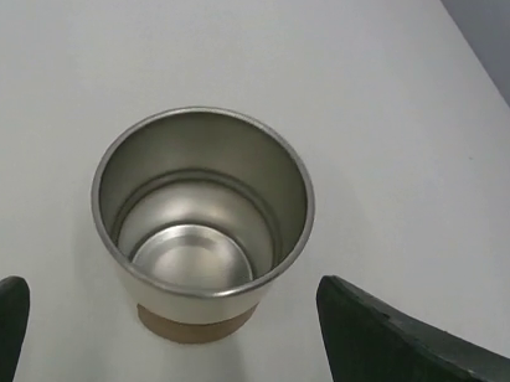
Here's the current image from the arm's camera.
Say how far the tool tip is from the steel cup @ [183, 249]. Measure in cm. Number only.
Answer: 9.9
